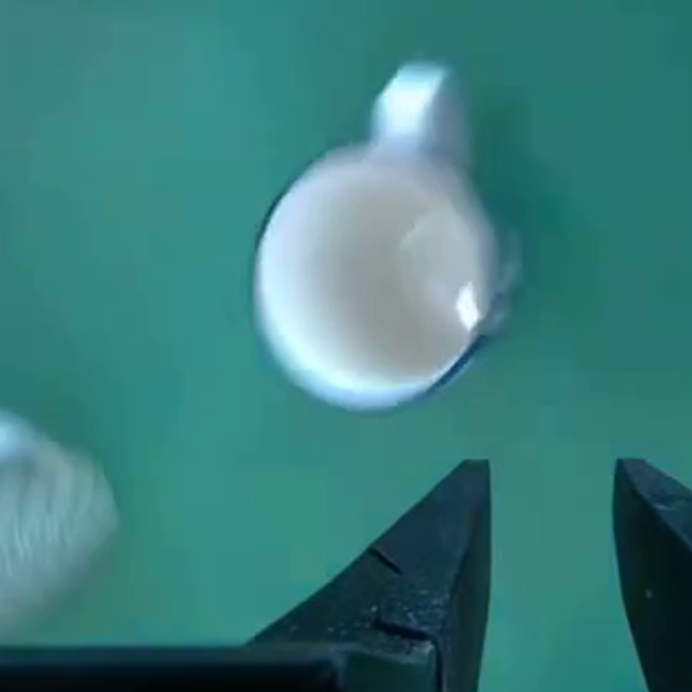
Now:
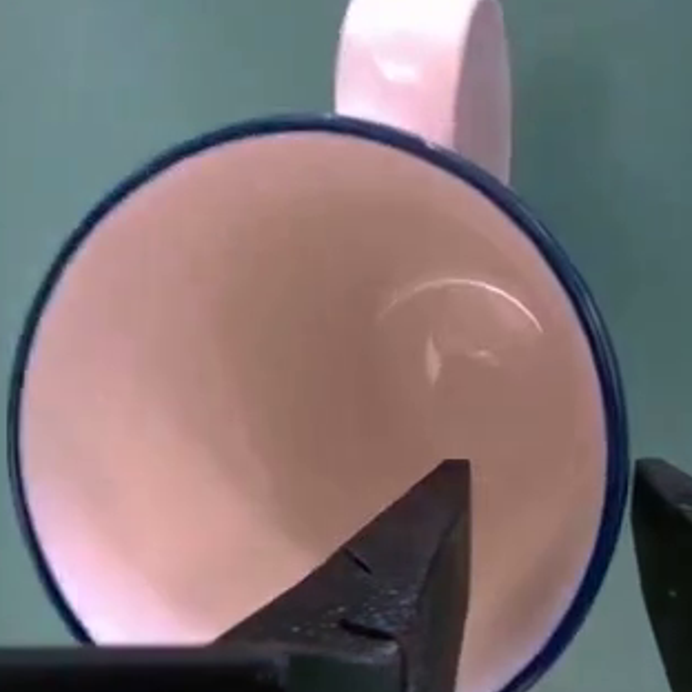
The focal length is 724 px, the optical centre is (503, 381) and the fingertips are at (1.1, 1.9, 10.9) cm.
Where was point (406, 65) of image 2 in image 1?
[409, 124]
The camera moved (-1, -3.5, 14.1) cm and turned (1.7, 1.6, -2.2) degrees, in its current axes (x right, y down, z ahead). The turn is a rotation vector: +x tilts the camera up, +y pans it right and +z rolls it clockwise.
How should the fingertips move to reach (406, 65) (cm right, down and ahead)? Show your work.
Match in image 1: (409, 124)
Lens distortion: small
Corrected for the turn = (409, 124) rotated by (-1.7, -1.6, 2.2) degrees = (399, 143)
Disparity in y = 143 - 65 = 78 px
Pixels from centre = 143 - 381 = -238 px
Depth = (focal length * move down - pixels from centre * move ahead) / disparity = (724 * (-3.5) - (-238) * 14.1) / 78 = (-2534 - (-3355.8)) / 78 = 821.8 / 78 = 10.5 cm
Right of the camera = (x - centre x) * depth / focal length = (406 - 503) * 10.5 / 724 = -1.4 cm
Down from the camera = (y - centre y) * depth / focal length = (65 - 381) * 10.5 / 724 = -4.6 cm
Offset = (right, down, depth) - fingertips = (-1.4, -4.6, 10.5) - (1.1, 1.9, 10.9) = (-2.5, -6.5, -0.4) cm
Between the fingers? no
